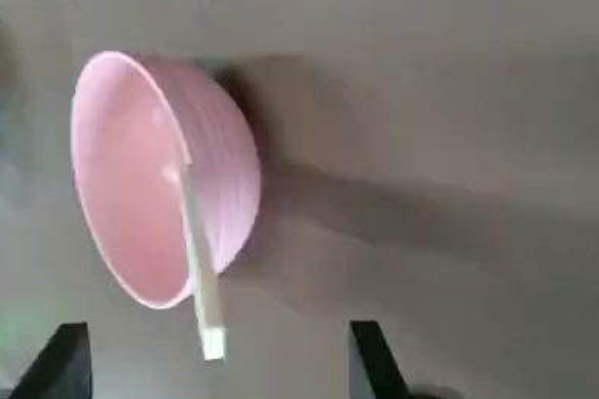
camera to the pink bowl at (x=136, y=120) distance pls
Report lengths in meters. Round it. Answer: Around 0.32 m
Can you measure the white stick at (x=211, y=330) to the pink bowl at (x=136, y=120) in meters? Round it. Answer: Around 0.21 m
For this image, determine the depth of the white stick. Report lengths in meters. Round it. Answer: Around 0.13 m
